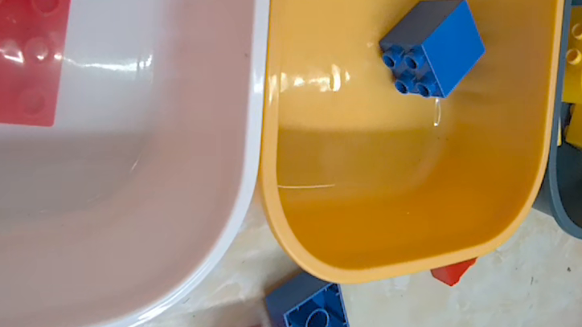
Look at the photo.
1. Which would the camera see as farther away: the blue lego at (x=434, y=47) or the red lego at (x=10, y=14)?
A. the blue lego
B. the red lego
A.
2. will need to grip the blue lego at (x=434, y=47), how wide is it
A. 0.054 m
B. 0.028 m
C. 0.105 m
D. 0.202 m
A.
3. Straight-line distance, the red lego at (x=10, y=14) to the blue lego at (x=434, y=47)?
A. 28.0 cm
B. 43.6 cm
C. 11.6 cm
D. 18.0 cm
D.
